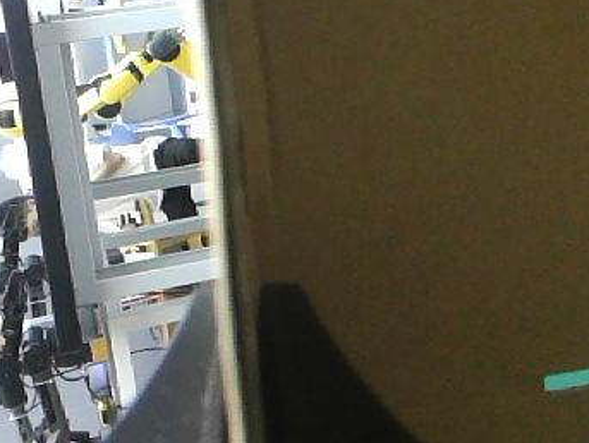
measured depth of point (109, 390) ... 2.36m.
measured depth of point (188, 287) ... 2.24m.
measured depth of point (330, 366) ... 0.10m.
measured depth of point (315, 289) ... 0.15m.
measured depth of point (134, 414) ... 0.09m.
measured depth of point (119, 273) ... 2.08m.
